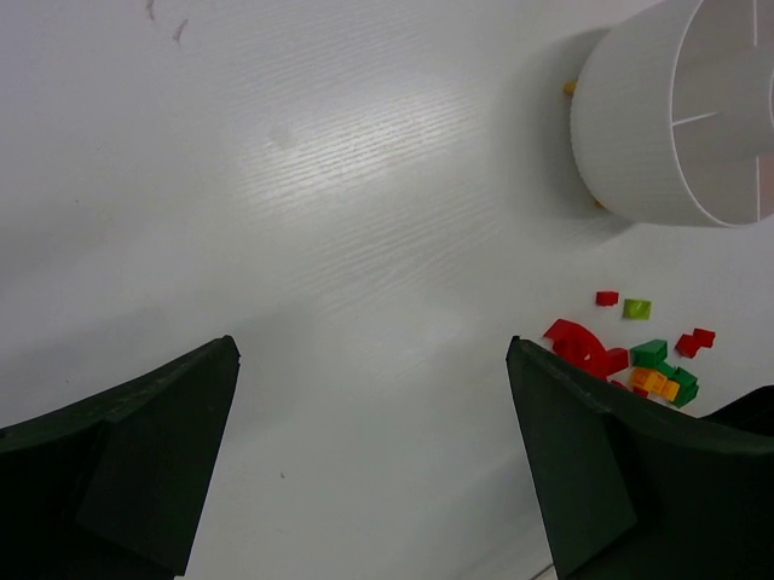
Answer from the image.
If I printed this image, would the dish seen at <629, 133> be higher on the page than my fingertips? yes
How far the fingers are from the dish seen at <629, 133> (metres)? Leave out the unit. 0.227
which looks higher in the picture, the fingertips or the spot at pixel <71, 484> the fingertips
